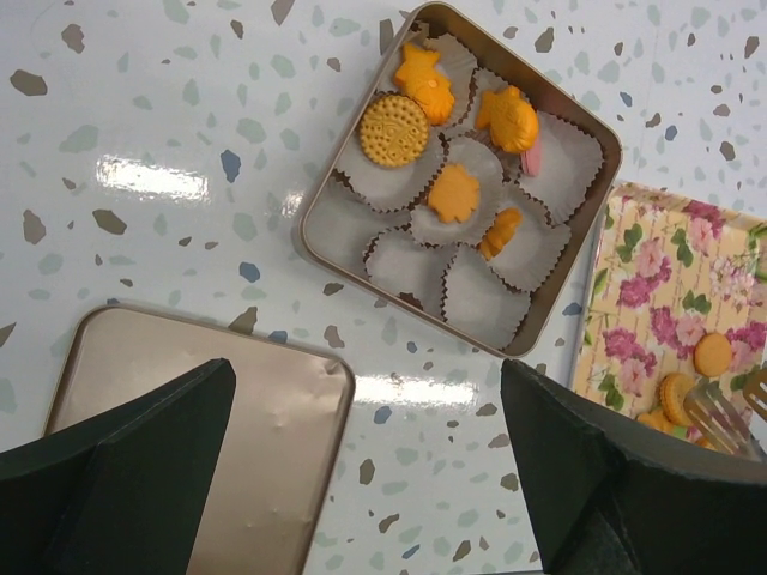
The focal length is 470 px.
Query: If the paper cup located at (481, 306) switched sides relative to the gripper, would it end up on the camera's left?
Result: Yes.
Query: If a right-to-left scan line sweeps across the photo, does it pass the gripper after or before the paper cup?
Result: After.
